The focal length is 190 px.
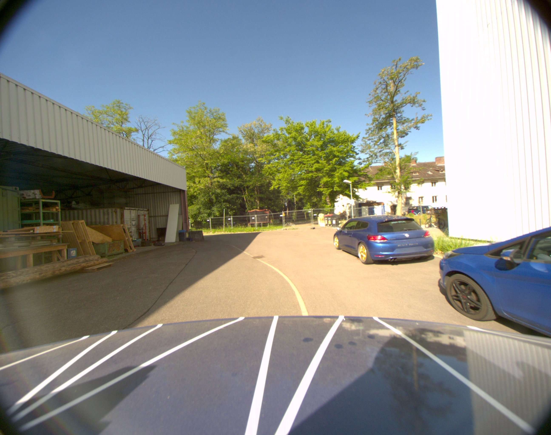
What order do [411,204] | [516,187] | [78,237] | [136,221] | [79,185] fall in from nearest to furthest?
1. [516,187]
2. [78,237]
3. [136,221]
4. [79,185]
5. [411,204]

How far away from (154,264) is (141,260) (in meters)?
1.31

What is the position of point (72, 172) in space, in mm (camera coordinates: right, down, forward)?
(-12758, -2973, 12092)

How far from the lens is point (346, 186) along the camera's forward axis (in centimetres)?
2709

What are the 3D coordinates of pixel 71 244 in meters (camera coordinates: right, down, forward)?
(-8.07, 0.98, 7.59)

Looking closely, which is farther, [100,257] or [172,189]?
[172,189]

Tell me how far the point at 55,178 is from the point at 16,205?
773cm

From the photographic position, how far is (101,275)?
616 cm

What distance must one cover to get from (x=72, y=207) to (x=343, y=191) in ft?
86.8

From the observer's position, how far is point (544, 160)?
511cm

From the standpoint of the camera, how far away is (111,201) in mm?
14478

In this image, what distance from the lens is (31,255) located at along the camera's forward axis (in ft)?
19.6

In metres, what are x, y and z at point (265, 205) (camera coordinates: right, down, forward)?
(-2.12, -2.56, 36.07)

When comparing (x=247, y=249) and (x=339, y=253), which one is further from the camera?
(x=247, y=249)

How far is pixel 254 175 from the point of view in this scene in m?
33.9

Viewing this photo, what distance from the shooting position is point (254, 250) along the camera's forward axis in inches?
408

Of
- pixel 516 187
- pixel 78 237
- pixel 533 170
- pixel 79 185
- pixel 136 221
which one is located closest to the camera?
pixel 533 170

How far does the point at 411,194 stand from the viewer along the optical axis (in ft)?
131

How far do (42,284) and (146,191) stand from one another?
38.4ft

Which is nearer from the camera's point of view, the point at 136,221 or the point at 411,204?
the point at 136,221

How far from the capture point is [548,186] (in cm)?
506

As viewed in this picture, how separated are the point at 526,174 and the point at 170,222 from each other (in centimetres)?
1775

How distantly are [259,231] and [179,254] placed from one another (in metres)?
13.2
